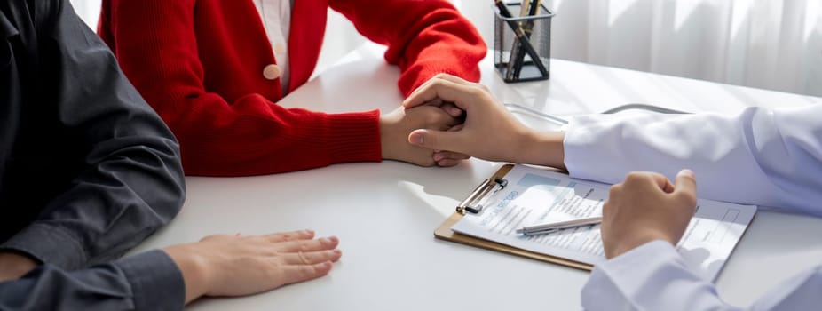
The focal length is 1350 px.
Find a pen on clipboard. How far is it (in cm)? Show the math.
Location: (558, 226)
Edges: (517, 232), (601, 219)
Size in the image = sqrt((601 - 517)^2 + (232 - 219)^2) = 85 px
Physical size ≈ 9.3 cm
Depth = focal length * physical size / size in the image = 1350 * 9.3 / 85 = 147.7 cm
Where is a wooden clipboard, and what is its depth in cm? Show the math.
Location: (491, 244)
Edges: (457, 209), (590, 269)
Size in the image = sqrt((590 - 457)^2 + (269 - 209)^2) = 146 px
Physical size ≈ 15.9 cm
Depth = focal length * physical size / size in the image = 1350 * 15.9 / 146 = 147.0 cm
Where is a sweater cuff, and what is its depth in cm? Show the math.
Location: (353, 137)
Edges: (324, 145), (379, 131)
Size in the image = sqrt((379 - 324)^2 + (145 - 131)^2) = 57 px
Physical size ≈ 7.1 cm
Depth = focal length * physical size / size in the image = 1350 * 7.1 / 57 = 168.2 cm
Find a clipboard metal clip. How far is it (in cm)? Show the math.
Location: (481, 195)
Edges: (459, 212), (502, 178)
Size in the image = sqrt((502 - 459)^2 + (212 - 178)^2) = 55 px
Physical size ≈ 6.4 cm
Depth = focal length * physical size / size in the image = 1350 * 6.4 / 55 = 157.1 cm
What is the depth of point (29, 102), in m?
1.520
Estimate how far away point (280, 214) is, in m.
1.536
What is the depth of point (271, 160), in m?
1.653
